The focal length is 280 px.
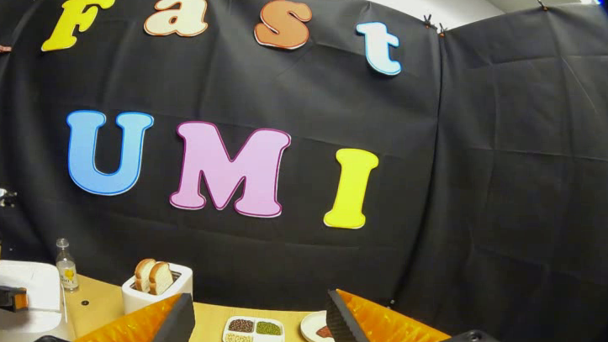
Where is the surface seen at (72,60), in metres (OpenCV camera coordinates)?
(-0.810, -0.476, 0.622)

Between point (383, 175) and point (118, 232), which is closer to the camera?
point (118, 232)

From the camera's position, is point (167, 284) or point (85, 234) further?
point (85, 234)

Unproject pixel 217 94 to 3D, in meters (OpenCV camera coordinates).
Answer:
(-0.270, -0.280, 0.799)

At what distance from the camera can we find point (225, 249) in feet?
2.662

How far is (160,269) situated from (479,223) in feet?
3.250

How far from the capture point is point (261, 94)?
2.740ft

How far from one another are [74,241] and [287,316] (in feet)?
2.601

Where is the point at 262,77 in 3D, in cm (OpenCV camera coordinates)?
(-12.7, -35.0, 83.5)

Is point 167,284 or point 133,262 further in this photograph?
point 133,262

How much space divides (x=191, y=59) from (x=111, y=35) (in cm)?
35.9

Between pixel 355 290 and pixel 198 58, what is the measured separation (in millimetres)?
1107

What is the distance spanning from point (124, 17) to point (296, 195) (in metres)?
1.003

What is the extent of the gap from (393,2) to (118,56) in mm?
1222

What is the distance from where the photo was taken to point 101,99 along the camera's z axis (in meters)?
0.691

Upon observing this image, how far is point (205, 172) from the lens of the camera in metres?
0.795

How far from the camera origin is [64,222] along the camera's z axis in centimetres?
64.7

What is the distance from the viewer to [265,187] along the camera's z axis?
2.757 feet

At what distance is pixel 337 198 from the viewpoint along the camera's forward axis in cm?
90.4

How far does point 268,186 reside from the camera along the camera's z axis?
0.843 m

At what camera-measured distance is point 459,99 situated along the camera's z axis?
95.5 centimetres
